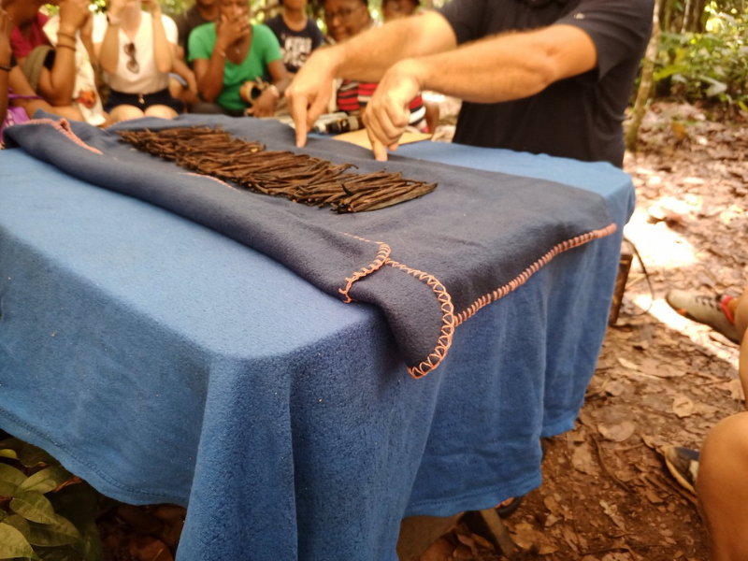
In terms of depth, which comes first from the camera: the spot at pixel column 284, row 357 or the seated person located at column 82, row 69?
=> spot at pixel column 284, row 357
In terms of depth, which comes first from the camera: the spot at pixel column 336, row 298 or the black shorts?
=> spot at pixel column 336, row 298
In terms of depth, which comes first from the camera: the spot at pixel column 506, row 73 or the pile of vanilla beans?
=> pile of vanilla beans
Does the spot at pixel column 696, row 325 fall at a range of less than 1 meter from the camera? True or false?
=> false
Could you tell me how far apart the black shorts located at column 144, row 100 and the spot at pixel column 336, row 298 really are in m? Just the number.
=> 2.18
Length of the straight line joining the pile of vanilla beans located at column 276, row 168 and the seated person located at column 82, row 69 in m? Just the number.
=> 1.42
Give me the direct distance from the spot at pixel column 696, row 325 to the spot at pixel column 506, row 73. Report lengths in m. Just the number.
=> 1.28
